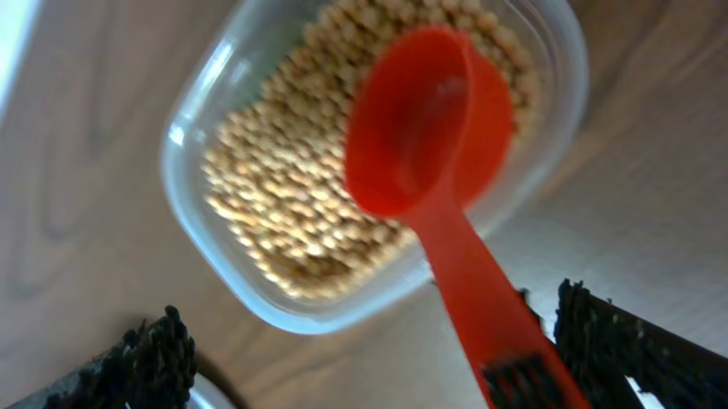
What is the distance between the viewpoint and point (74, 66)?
27.7cm

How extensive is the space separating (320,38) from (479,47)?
0.210 feet

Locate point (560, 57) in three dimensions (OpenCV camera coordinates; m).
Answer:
(0.058, -0.042, 0.107)

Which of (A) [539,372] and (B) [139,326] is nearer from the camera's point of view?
(A) [539,372]

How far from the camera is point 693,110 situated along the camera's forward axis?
0.499ft

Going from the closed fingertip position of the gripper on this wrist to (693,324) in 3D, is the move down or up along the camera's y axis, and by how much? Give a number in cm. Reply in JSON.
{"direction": "down", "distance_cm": 2.0}

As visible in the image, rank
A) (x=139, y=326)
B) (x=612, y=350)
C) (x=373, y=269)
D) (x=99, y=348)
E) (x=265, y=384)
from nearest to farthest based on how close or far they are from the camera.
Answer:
1. (x=612, y=350)
2. (x=373, y=269)
3. (x=265, y=384)
4. (x=139, y=326)
5. (x=99, y=348)

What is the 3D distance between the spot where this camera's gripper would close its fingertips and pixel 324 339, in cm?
15.2

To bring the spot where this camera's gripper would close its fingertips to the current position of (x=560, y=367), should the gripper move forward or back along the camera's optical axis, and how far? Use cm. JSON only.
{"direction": "back", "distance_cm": 2.0}

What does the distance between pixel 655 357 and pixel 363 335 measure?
178 mm

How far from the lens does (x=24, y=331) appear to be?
36.0 cm

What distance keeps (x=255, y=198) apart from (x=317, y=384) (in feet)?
0.479

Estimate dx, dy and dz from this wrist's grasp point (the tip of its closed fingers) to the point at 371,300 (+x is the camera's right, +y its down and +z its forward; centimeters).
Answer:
(0.4, 0.3, 4.8)

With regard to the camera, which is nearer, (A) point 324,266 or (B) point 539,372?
(B) point 539,372

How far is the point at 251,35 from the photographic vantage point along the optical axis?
14.5 centimetres

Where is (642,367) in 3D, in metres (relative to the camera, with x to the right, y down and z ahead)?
(0.049, 0.029, 0.064)

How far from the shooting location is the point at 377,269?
0.516 ft

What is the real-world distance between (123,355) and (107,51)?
0.269m

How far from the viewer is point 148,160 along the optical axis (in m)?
0.265

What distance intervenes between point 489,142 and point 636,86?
3.72 inches

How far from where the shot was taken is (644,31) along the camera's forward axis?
0.504 ft

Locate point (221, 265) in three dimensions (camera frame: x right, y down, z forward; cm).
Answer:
(-6.1, 2.7, 16.1)

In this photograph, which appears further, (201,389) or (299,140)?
(201,389)

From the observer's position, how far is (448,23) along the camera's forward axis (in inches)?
5.32

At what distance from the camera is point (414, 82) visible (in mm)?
142

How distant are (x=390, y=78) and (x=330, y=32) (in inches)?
1.31

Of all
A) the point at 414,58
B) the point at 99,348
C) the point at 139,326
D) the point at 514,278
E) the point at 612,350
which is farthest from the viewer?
the point at 99,348
